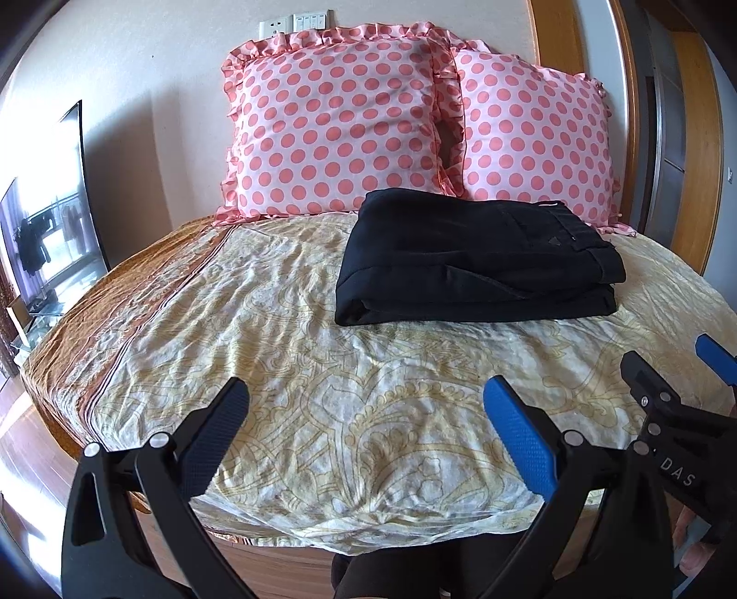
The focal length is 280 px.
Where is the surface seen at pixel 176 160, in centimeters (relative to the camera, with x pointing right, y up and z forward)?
(-53.6, 39.5, 58.6)

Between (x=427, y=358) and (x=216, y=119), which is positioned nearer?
(x=427, y=358)

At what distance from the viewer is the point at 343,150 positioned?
0.476m

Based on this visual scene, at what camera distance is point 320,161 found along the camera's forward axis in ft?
1.581

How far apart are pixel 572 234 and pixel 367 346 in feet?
0.882

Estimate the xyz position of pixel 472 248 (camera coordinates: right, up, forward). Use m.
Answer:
(0.097, 0.049, 0.248)

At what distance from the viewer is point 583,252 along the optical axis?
8.79 inches

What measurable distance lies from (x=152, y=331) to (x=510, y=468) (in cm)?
31.5

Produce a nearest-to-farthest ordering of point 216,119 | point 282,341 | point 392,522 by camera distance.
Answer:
point 392,522
point 282,341
point 216,119

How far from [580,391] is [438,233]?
0.189 metres

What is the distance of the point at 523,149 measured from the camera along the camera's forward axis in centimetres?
42.7

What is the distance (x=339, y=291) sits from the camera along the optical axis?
225 millimetres

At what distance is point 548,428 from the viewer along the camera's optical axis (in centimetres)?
6.7

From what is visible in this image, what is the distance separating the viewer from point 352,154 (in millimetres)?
478

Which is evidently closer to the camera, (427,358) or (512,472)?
(512,472)

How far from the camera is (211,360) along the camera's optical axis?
19.7 cm

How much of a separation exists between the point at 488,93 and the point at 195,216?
0.803 metres

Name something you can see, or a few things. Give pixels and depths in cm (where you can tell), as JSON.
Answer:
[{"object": "TV screen", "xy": [50, 221]}, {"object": "black pants", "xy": [479, 258], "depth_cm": 22.8}]
